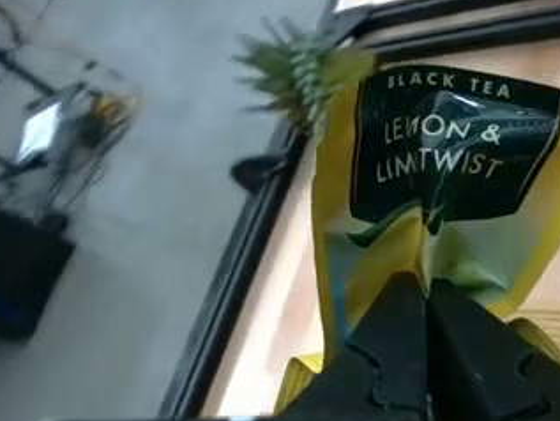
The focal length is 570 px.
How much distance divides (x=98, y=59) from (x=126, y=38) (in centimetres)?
23.4

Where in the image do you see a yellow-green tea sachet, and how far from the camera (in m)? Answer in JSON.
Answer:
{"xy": [453, 179], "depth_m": 0.094}

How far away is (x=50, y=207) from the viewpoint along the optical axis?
3.180 metres

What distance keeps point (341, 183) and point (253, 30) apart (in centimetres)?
280.0

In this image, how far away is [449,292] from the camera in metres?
0.093

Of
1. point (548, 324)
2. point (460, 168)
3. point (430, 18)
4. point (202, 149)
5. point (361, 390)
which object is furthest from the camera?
point (202, 149)

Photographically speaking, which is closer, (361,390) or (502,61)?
(361,390)

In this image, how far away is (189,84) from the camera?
115.14 inches

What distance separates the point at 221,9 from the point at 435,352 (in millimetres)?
3216

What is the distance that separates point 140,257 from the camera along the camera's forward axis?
2.460 metres

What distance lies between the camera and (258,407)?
19.97 inches

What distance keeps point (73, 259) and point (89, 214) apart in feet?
0.782

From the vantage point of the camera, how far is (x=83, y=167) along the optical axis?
3.220m

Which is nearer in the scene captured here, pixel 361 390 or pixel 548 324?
pixel 361 390

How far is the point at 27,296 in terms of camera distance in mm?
2678

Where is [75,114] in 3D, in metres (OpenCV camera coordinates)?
(-1.119, -0.540, 3.414)

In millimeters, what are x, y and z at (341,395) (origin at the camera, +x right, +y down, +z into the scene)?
(7, 20, 63)

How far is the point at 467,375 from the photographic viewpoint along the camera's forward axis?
0.069m
